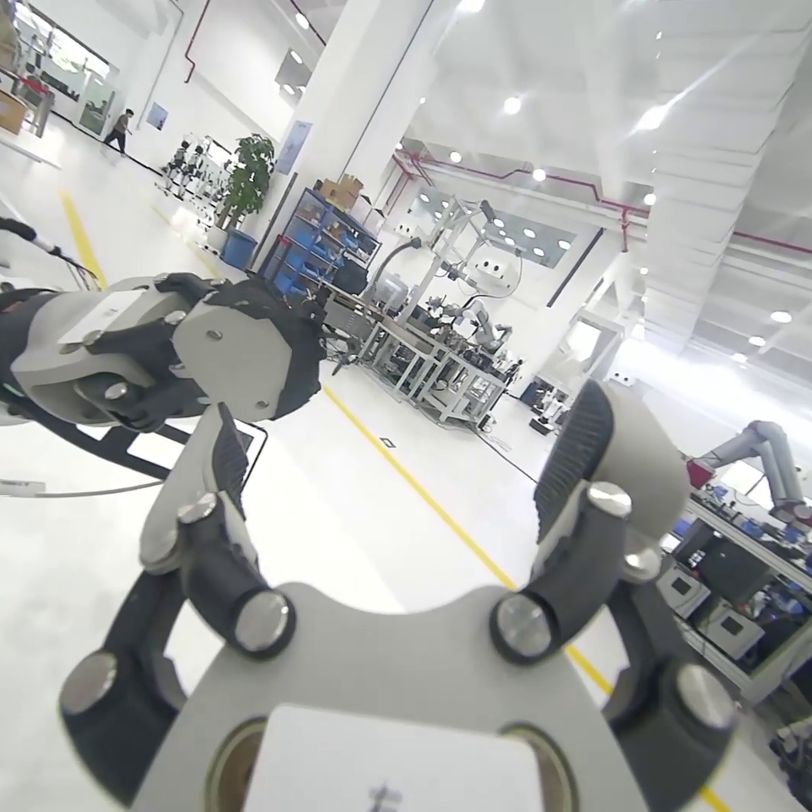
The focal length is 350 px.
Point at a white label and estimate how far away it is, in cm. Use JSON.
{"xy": [320, 760], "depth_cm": 4.1}
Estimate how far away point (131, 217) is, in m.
4.048
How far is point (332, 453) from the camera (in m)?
2.181
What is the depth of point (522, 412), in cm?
623.5
